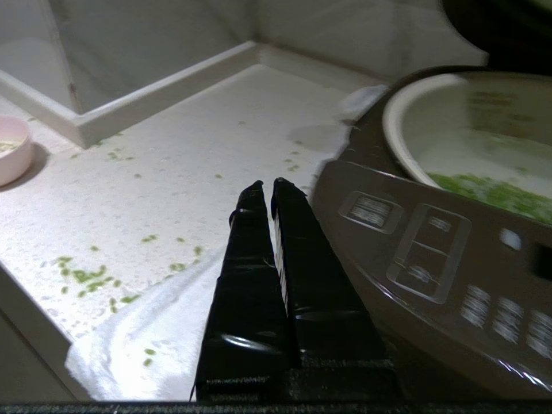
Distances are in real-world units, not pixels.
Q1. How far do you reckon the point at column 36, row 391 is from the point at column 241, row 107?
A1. About 26.4 inches

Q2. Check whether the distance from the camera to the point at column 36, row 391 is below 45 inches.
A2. Yes

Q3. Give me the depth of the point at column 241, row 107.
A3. About 25.0 inches

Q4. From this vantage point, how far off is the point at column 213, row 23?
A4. About 25.4 inches

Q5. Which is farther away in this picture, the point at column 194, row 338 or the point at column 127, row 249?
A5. The point at column 127, row 249

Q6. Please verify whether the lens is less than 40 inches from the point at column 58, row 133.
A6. Yes

